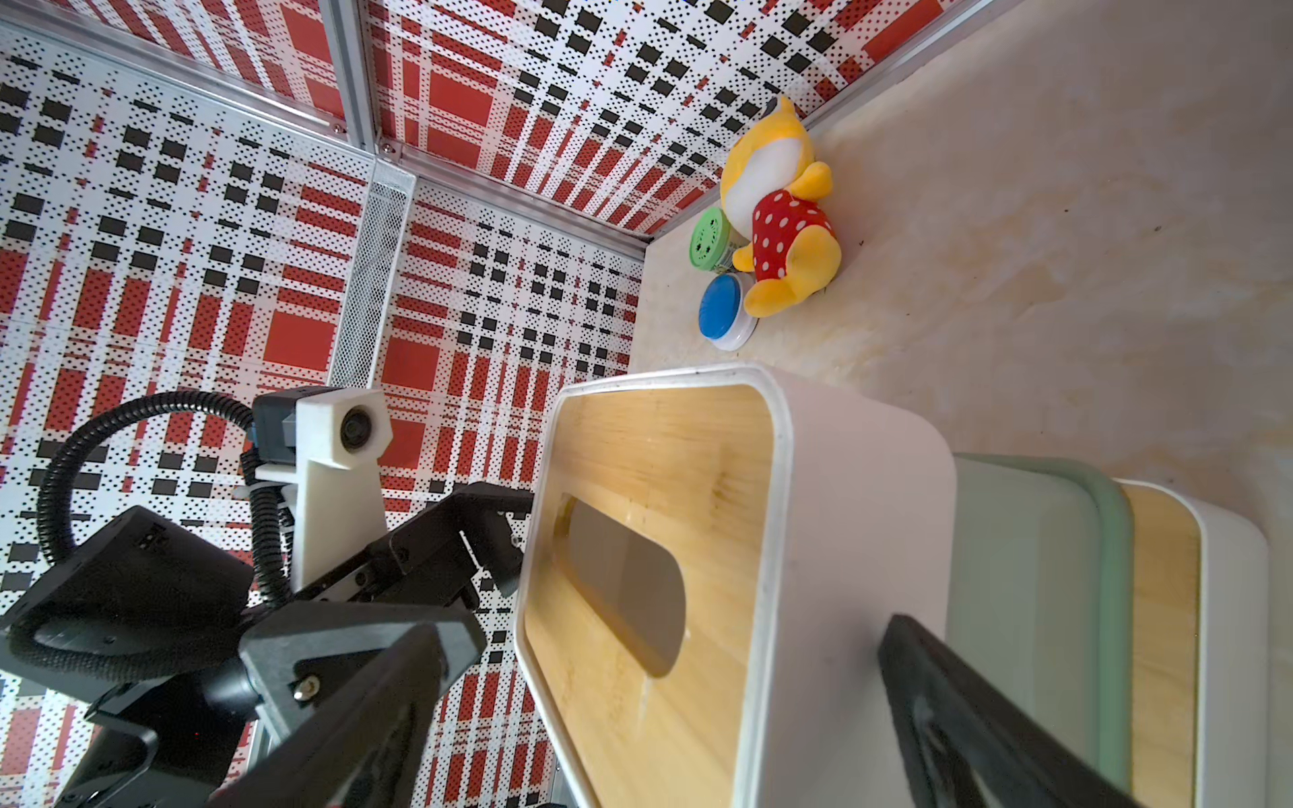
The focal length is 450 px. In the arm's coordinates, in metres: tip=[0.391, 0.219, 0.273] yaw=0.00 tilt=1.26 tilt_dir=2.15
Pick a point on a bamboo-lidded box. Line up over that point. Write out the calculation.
Bamboo-lidded box: at (747, 500)
Where the gripper would land: (701, 655)
Gap right in the image ≈ 0.021 m
Gap up in the image ≈ 0.028 m
Image right, in the arm's axes = (cos(yaw), sin(yaw)) = (cos(0.00), sin(0.00)) = (1.000, 0.000)
Image up, in the arm's axes = (-sin(yaw), cos(yaw)) = (0.000, 1.000)
Move = gap right × image right + gap up × image up = 0.021 × (1.000, 0.000) + 0.028 × (0.000, 1.000) = (0.021, 0.028) m
Goal = tip + move = (0.391, 0.219) + (0.021, 0.028) = (0.412, 0.247) m
Distance to move = √(0.021² + 0.028²) = 0.035 m
Lined up already (within 0.02 m)? 0.035 ≥ 0.02, so no
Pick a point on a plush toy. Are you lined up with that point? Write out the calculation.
Plush toy: at (774, 186)
Where the gripper would land: (701, 655)
Gap right in the image ≈ -0.106 m (as if seen from straight overhead; perspective puts the point's pixel right of the landing spot)
Gap up in the image ≈ 0.358 m
Image right, in the arm's axes = (cos(yaw), sin(yaw)) = (cos(0.00), sin(0.00)) = (1.000, 0.000)
Image up, in the arm's axes = (-sin(yaw), cos(yaw)) = (0.000, 1.000)
Move = gap right × image right + gap up × image up = -0.106 × (1.000, 0.000) + 0.358 × (0.000, 1.000) = (-0.106, 0.358) m
Goal = tip + move = (0.391, 0.219) + (-0.106, 0.358) = (0.285, 0.577) m
Distance to move = √((-0.106)² + 0.358²) = 0.373 m
Lined up (within 0.02 m)? 0.373 ≥ 0.02, so no
